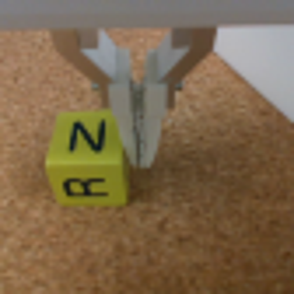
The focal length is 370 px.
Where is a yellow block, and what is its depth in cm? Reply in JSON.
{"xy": [85, 166], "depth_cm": 18.7}
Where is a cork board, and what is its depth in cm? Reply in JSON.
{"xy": [215, 211], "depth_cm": 18.3}
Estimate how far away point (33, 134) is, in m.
0.22
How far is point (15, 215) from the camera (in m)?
0.18
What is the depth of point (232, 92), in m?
0.24
